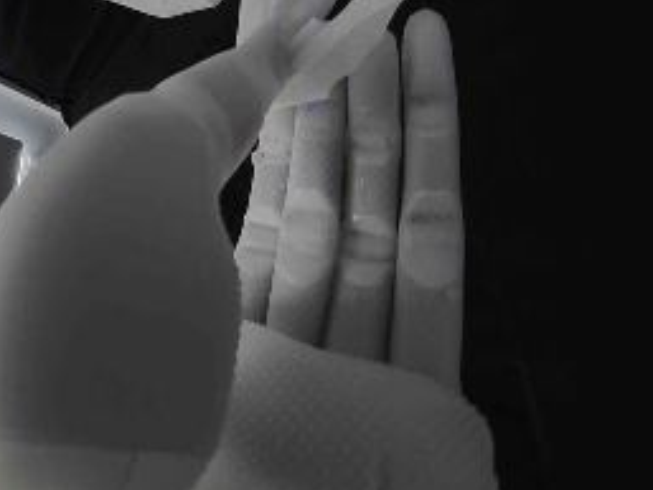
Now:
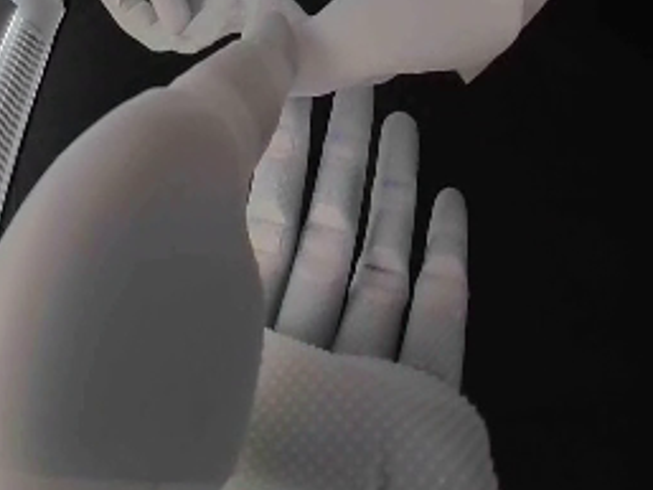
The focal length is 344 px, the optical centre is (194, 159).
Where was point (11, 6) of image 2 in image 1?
[16, 144]
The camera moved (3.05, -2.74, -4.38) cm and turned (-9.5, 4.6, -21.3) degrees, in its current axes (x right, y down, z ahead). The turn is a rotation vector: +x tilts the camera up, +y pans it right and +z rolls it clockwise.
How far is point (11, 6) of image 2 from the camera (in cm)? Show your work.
In image 1: (16, 144)
Lens distortion: too large to triangulate
Estimated depth ≈ 130.5 cm
